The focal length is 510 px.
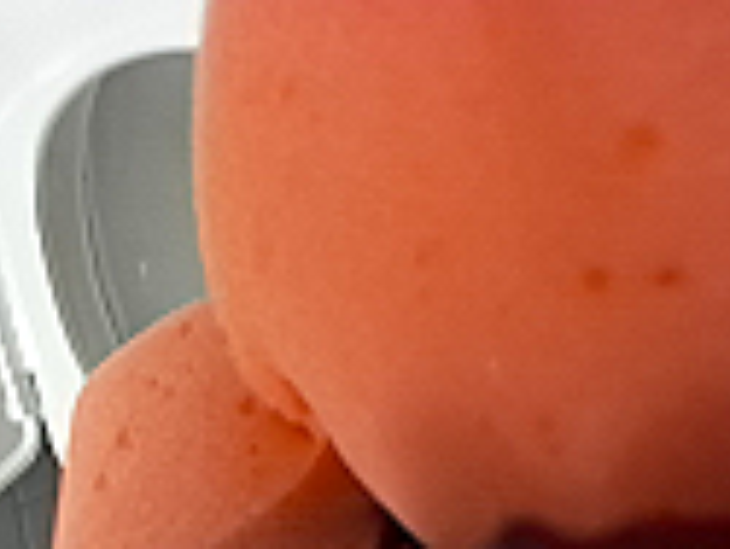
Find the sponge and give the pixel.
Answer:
[540,248]

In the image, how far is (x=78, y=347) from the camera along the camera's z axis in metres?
0.395

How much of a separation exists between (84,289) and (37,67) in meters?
0.169

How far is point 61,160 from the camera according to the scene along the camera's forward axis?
1.277ft

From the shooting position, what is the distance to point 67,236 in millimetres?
407

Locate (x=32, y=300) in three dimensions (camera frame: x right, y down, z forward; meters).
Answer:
(-0.268, 0.021, 0.407)

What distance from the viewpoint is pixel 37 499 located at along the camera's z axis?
683mm

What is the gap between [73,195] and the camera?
0.408 m

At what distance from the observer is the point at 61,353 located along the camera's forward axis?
0.396 m

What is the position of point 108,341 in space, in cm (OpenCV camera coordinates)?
(-20.9, 5.5, 41.1)

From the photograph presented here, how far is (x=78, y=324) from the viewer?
0.402m

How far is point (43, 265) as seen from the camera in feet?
1.286
